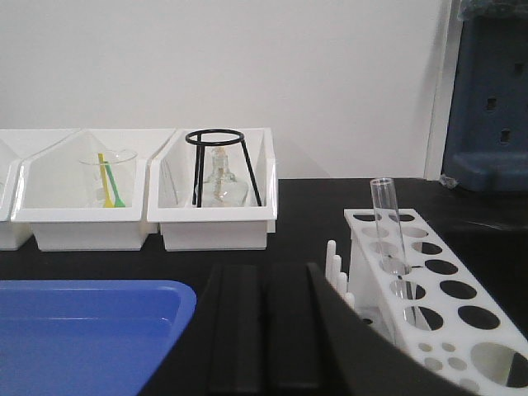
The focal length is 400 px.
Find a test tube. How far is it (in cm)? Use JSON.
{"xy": [393, 264], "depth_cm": 30.0}
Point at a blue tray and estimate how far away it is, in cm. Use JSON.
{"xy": [77, 337], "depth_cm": 37.3}
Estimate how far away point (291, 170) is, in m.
0.77
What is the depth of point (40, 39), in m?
0.69
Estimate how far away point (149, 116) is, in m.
0.73
